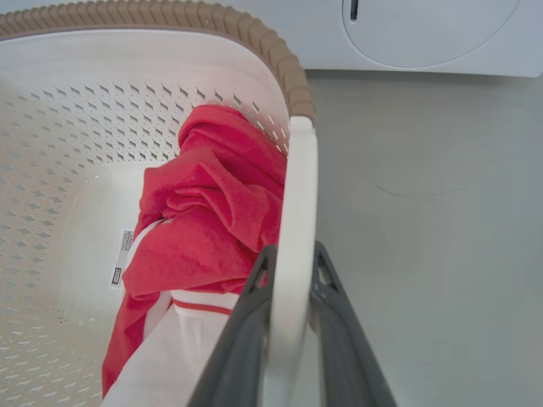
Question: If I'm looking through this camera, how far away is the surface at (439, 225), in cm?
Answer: about 20.7 cm

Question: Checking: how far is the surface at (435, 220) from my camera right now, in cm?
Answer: about 20.8 cm

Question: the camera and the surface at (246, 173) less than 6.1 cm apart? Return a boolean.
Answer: false

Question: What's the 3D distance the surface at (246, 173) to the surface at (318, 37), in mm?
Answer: about 130 mm

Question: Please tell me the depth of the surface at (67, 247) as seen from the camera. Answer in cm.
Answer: about 25.4 cm

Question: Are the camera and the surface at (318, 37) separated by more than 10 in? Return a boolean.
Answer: false

